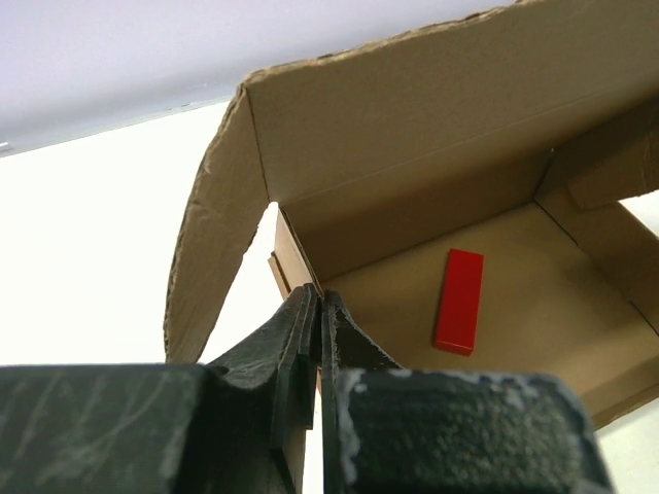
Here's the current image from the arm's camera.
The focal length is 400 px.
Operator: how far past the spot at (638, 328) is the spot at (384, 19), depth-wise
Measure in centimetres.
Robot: Just about 22.2cm.
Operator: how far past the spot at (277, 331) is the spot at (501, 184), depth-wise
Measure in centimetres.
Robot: Just about 22.4cm.
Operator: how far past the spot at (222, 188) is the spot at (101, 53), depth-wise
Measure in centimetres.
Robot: Just about 32.5cm.
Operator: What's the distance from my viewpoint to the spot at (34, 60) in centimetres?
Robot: Depth: 43.5cm.
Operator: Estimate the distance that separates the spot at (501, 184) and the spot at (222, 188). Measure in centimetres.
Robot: I'd say 26.2cm.
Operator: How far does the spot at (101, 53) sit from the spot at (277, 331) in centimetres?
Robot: Just about 49.5cm.
